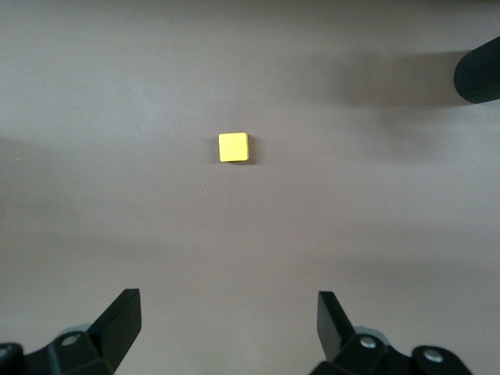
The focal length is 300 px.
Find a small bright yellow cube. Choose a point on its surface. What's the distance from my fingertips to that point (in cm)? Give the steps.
Where the fingertips would meet: pixel (232, 298), depth: about 16.4 cm
Small bright yellow cube: pixel (233, 144), depth: about 54.5 cm
Ahead = object depth - fingertip depth = 54.5 - 16.4 = 38.1 cm
Right of the fingertips: about -2.3 cm
Down from the fingertips: about -14.0 cm
Distance = sqrt(ahead^2 + right^2 + down^2) = sqrt(38.1^2 + (-2.3)^2 + (-14.0)^2) = 40.7 cm
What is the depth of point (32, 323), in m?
0.690
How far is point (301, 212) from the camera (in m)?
0.603
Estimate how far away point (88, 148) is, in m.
0.623
